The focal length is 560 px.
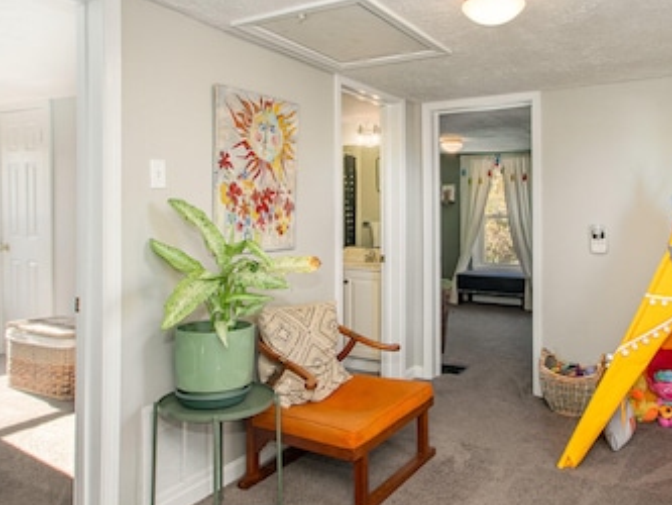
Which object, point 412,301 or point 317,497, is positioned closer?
point 317,497

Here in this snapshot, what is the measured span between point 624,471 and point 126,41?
3012 millimetres

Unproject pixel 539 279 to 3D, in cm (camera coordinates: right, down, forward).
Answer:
(147, 19, 393)

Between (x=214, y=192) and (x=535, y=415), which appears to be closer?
(x=214, y=192)

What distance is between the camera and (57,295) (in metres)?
5.06

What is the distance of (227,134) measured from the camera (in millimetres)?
2728

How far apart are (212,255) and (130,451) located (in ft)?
2.71

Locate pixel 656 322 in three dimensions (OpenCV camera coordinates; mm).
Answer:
(1584, 341, 2664)

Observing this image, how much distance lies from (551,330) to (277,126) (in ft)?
7.84

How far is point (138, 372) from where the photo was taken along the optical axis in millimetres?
2490

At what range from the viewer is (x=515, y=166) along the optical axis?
23.4 feet

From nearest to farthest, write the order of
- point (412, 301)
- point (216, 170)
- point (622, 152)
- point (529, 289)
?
1. point (216, 170)
2. point (622, 152)
3. point (412, 301)
4. point (529, 289)

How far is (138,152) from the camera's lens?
2380 millimetres

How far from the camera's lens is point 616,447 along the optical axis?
9.82 feet

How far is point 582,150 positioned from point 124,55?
2892mm

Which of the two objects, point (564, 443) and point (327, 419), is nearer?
point (327, 419)

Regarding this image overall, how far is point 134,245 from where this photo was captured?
2.40 meters

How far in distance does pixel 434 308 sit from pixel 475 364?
70cm

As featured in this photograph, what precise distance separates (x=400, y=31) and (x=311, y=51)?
0.58 meters

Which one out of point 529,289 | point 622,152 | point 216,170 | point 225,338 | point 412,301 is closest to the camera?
point 225,338

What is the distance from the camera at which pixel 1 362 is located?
5.18 meters

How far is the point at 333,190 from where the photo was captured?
348cm

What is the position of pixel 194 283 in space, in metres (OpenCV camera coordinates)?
(-0.51, 0.10, 2.20)
